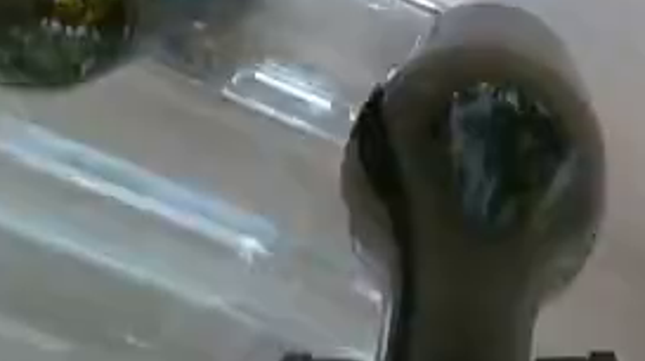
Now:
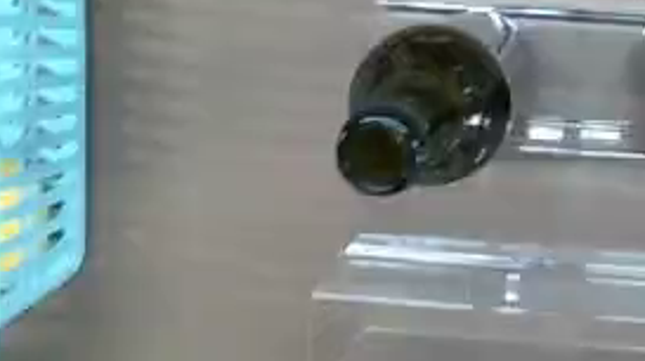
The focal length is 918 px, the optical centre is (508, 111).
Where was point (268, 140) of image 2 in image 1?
out of view
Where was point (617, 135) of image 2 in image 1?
[328, 104]
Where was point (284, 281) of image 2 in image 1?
out of view
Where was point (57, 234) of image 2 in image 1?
out of view
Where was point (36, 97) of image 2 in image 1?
out of view
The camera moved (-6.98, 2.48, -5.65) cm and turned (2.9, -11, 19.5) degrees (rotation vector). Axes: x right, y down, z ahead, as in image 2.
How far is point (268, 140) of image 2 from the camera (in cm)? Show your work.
Match in image 1: out of view, so can't triangulate
Estimated depth ≈ 63.8 cm
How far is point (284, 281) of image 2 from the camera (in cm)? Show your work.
Match in image 1: out of view, so can't triangulate
Estimated depth ≈ 64.6 cm
